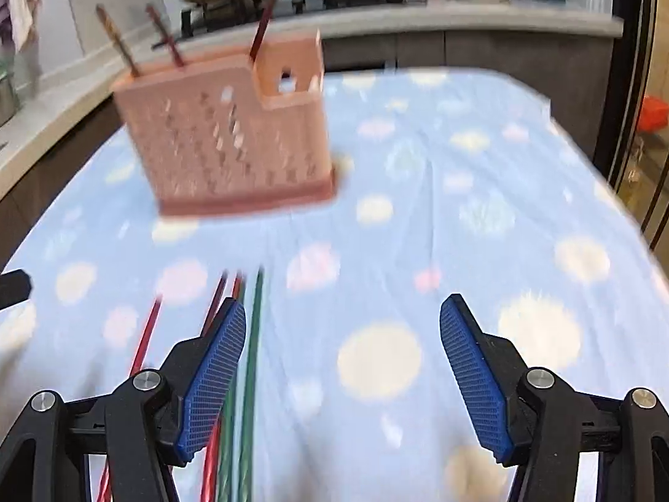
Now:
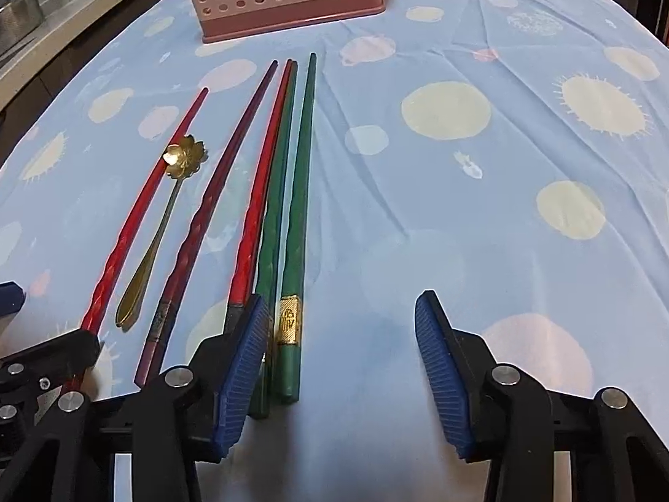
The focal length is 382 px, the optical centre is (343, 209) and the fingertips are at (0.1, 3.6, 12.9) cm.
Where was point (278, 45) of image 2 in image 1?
[229, 245]
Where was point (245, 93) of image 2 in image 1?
[197, 309]
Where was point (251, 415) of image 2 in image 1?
out of view
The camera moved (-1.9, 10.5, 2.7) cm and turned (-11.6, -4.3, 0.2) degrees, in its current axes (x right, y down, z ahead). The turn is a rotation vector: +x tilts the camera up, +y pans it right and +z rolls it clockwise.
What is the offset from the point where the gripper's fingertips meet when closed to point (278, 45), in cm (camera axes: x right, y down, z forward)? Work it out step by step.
Same point in image 1: (229, 245)
Lens distortion: too large to triangulate
Depth ≈ 29.8 cm
Right of the camera ≈ -5.5 cm
Down from the camera ≈ -13.9 cm
Offset = (right, down, depth) − fingertips = (-5.5, -13.9, 29.8) − (0.1, 3.6, 12.9) = (-5.6, -17.5, 16.9) cm
Between the fingers? no
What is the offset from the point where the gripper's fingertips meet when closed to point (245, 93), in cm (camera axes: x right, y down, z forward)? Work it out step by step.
Same point in image 1: (197, 309)
Lens distortion: too large to triangulate
Depth ≈ 25.3 cm
Right of the camera ≈ -6.9 cm
Down from the camera ≈ -8.2 cm
Offset = (right, down, depth) − fingertips = (-6.9, -8.2, 25.3) − (0.1, 3.6, 12.9) = (-7.0, -11.8, 12.4) cm
Between the fingers? no
